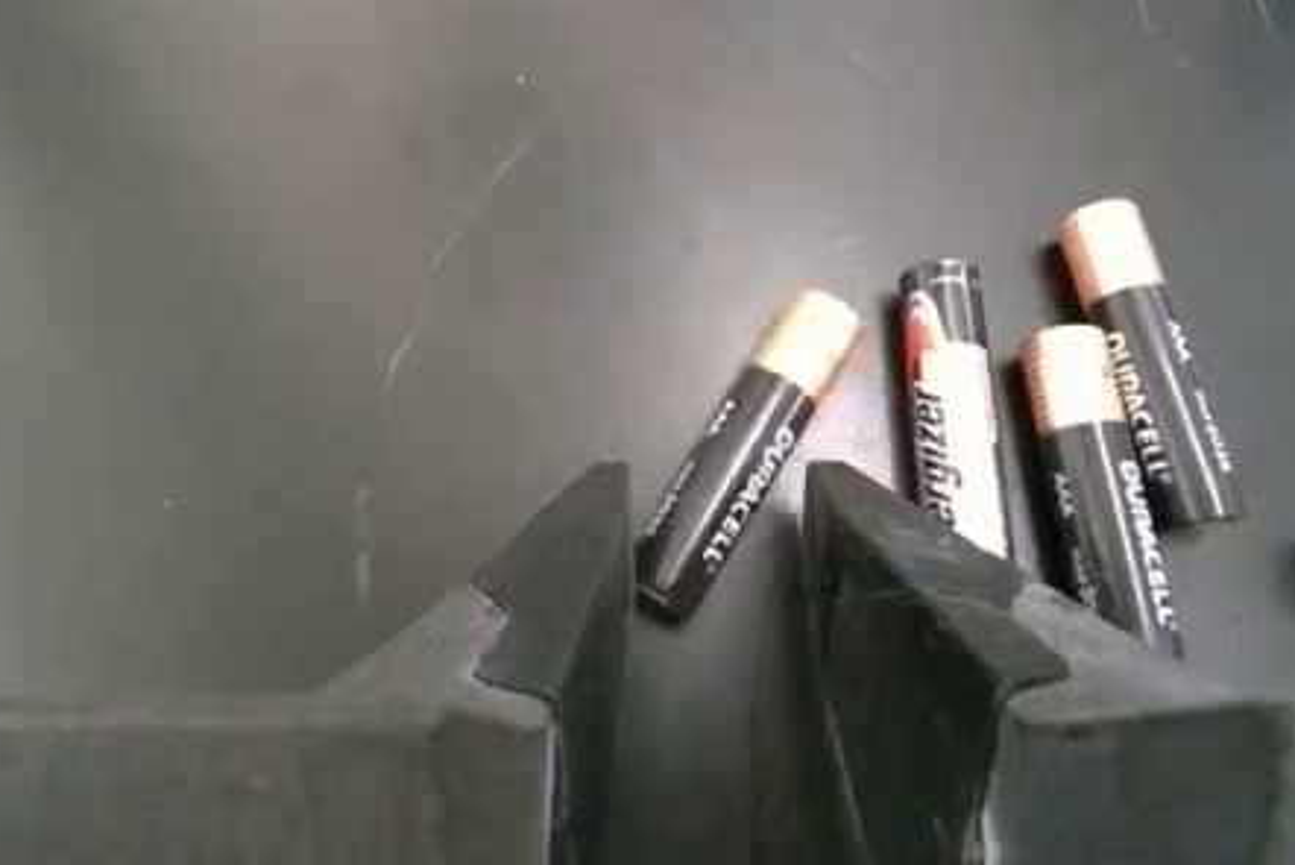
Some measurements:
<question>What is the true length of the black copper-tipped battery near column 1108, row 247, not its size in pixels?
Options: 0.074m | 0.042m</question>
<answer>0.042m</answer>
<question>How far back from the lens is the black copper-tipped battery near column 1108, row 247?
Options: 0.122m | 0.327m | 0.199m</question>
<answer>0.122m</answer>
